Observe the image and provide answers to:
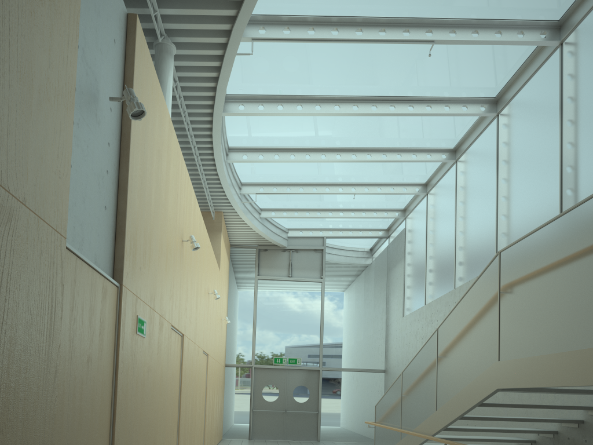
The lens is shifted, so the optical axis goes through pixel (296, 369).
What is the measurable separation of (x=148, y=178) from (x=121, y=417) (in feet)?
6.82

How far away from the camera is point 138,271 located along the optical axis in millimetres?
4023

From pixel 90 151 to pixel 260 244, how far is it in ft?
38.4

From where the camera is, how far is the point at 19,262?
6.77 feet

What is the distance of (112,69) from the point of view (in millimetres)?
3390

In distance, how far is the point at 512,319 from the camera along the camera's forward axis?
13.8 feet

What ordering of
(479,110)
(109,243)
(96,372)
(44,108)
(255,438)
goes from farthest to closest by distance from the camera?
(255,438)
(479,110)
(109,243)
(96,372)
(44,108)

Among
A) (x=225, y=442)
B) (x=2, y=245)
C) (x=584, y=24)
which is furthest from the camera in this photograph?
(x=225, y=442)

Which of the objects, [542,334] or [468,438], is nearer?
[542,334]

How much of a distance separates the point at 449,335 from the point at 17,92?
4670 mm

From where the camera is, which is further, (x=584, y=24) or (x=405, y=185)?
(x=405, y=185)

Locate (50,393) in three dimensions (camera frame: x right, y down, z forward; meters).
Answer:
(-1.21, 0.11, 2.41)

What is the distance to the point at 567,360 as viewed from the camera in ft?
11.1

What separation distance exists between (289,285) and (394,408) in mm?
7609

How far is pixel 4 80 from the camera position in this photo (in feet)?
6.22

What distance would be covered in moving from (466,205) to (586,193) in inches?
142

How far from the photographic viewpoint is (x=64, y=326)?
2.63 m

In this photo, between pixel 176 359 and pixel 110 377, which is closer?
pixel 110 377

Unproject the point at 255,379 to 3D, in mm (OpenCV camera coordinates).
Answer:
(-1192, 291, 14362)

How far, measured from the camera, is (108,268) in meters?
3.46

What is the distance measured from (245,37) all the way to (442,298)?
239 inches

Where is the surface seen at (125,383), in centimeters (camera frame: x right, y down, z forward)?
(-130, 11, 375)

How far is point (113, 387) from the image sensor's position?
3.53 meters
